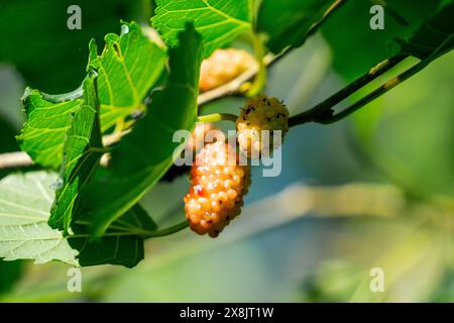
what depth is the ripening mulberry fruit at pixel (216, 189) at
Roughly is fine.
24 cm
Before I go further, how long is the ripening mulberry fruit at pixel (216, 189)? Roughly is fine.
2 cm
